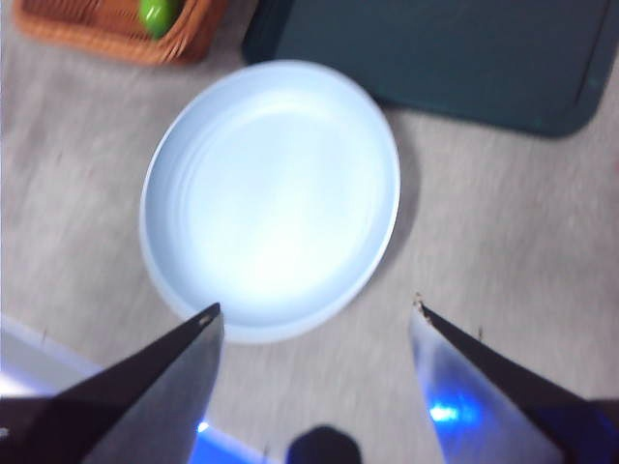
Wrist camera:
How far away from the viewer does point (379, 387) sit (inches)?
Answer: 11.2 in
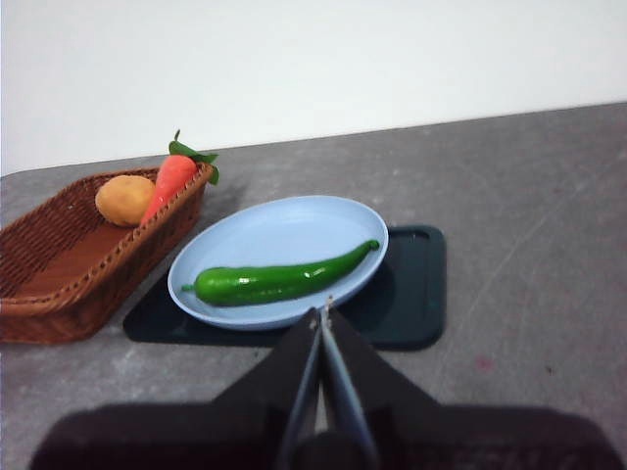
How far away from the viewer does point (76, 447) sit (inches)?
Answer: 2.1 in
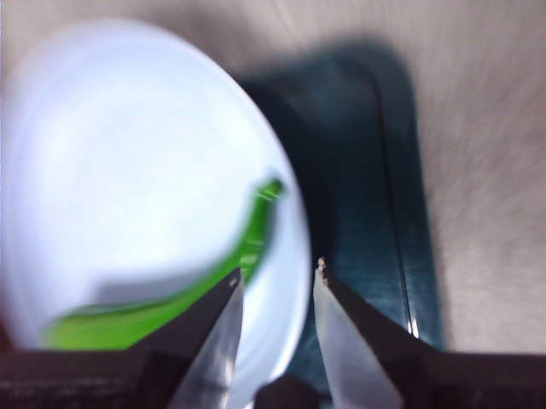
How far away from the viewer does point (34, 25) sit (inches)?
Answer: 9.8 in
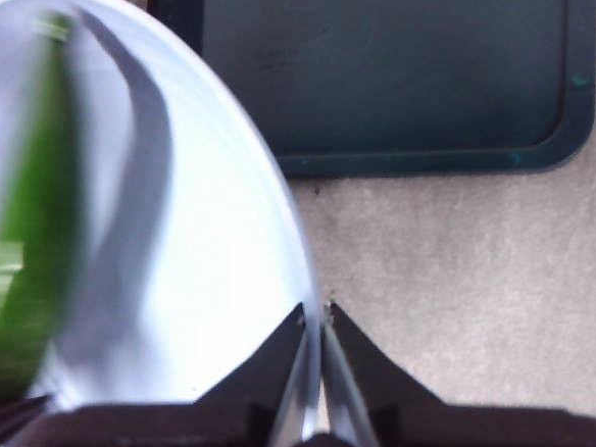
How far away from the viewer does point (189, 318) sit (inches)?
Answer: 6.5 in
